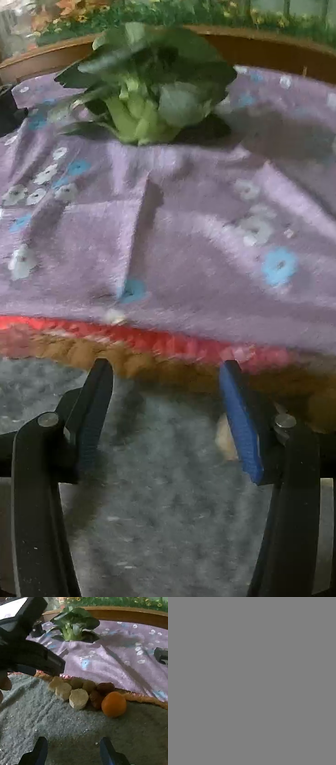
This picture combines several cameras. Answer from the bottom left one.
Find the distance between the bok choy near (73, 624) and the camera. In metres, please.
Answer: 0.397 metres
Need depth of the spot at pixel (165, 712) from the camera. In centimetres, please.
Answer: 17.6 centimetres
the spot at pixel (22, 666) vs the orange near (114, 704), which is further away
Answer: The orange near (114, 704)
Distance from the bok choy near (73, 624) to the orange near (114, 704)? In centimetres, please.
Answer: 29.9 centimetres
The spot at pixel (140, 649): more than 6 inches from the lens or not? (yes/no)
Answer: Yes
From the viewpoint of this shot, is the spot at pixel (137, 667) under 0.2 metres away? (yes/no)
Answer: No
